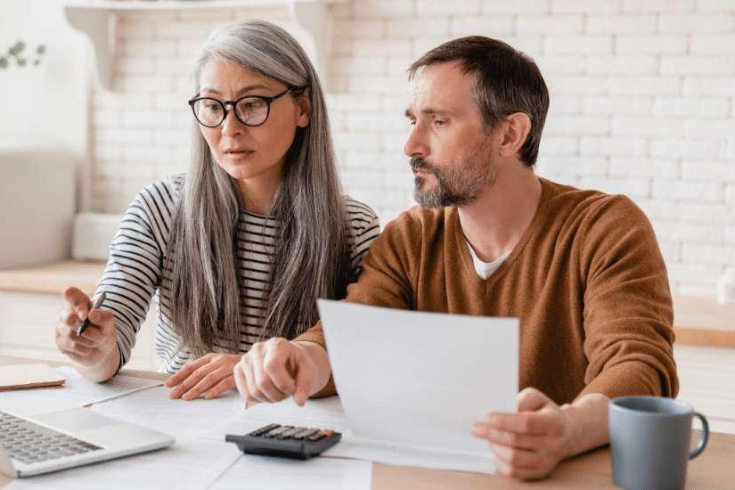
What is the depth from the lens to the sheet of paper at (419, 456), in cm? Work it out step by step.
Edges: (333, 446), (496, 466)
True size across the view: about 22.5 cm
Apparent size = sqrt((496 - 333)^2 + (466 - 446)^2) = 164 px
Focal length: about 790 px
Distance from the camera = focal length * true size / apparent size = 790 * 22.5 / 164 = 108.4 cm
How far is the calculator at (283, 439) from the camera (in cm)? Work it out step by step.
Edges: (225, 435), (332, 446)
True size across the view: about 14.6 cm
Apparent size = sqrt((332 - 225)^2 + (446 - 435)^2) = 108 px
Distance from the camera = focal length * true size / apparent size = 790 * 14.6 / 108 = 106.8 cm
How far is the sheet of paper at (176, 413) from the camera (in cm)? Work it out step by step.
Edges: (90, 408), (237, 413)
True size across the view: about 24.1 cm
Apparent size = sqrt((237 - 90)^2 + (413 - 408)^2) = 147 px
Distance from the camera = focal length * true size / apparent size = 790 * 24.1 / 147 = 129.5 cm
